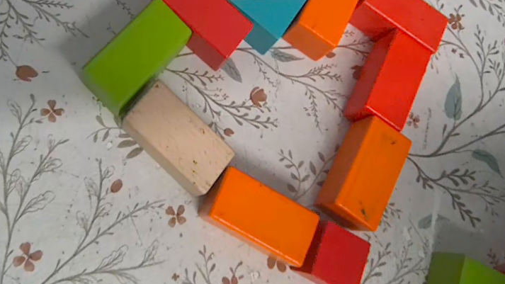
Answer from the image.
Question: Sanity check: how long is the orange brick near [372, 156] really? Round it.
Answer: Looks like 6cm.

